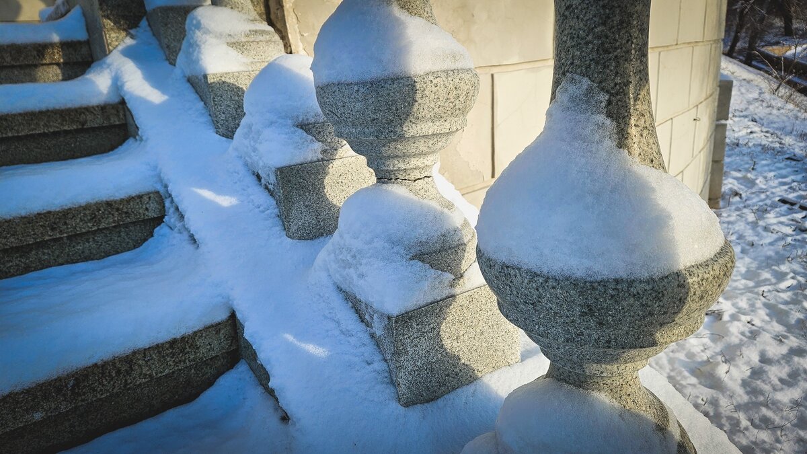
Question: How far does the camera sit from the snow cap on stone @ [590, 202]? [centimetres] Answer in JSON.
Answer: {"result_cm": 45.6}

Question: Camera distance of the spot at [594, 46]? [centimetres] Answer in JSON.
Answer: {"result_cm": 46.8}

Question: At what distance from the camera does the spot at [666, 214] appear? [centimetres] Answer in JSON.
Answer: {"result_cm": 45.3}

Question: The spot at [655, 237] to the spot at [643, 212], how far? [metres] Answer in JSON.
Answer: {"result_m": 0.022}

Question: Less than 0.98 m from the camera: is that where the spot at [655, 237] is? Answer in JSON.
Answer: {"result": true}

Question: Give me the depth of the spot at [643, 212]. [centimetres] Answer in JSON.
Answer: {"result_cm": 45.1}

